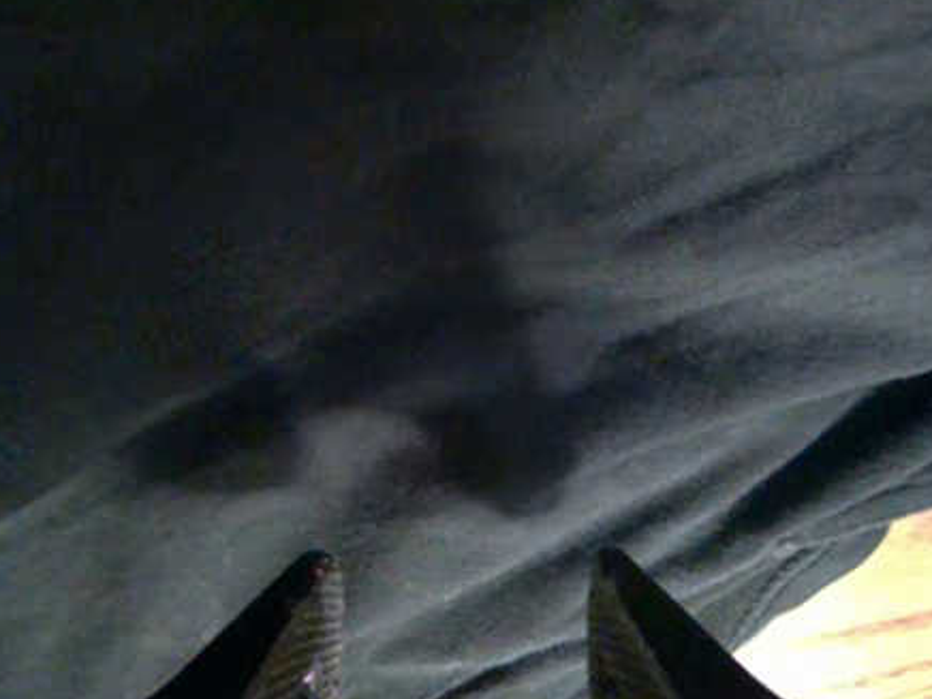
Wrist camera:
fingers to the black garment at 460,266 forward along the tool axis: 1 in
Cam view up-or-down from the tool axis for the black garment at 460,266: Up
